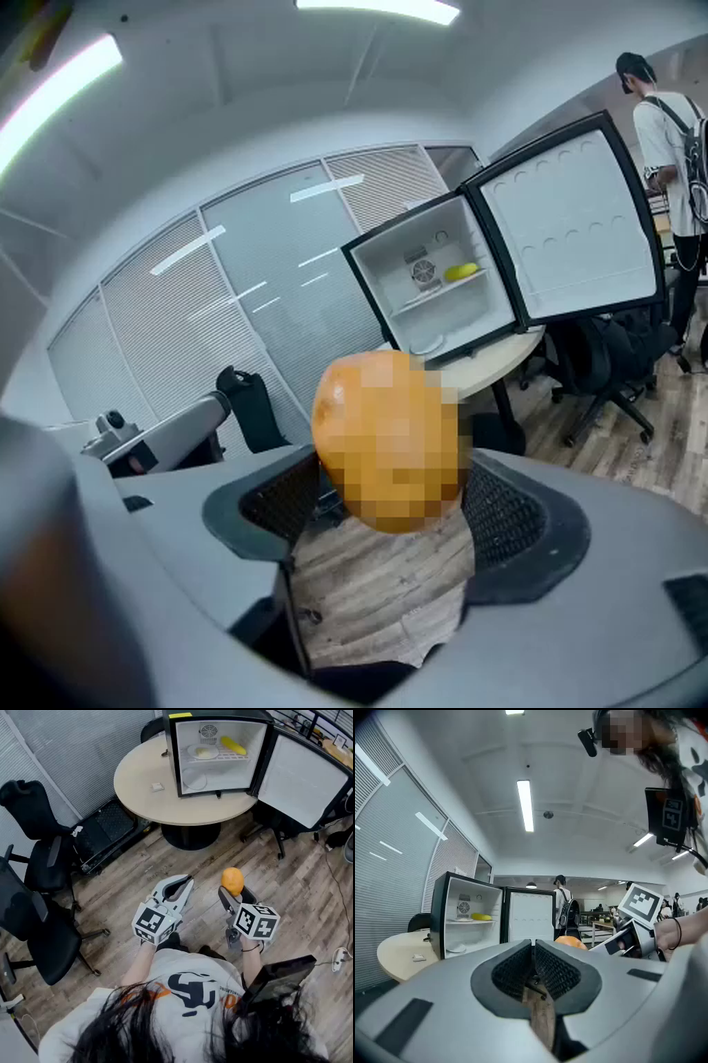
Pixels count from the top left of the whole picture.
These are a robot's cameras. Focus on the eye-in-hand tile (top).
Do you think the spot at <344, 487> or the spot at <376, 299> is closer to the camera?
The spot at <344, 487>
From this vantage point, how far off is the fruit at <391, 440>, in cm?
7.4 centimeters
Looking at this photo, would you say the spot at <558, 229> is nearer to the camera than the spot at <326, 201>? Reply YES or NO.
YES
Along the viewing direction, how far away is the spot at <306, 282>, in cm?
152.9 centimeters
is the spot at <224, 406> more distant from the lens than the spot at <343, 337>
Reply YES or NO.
NO
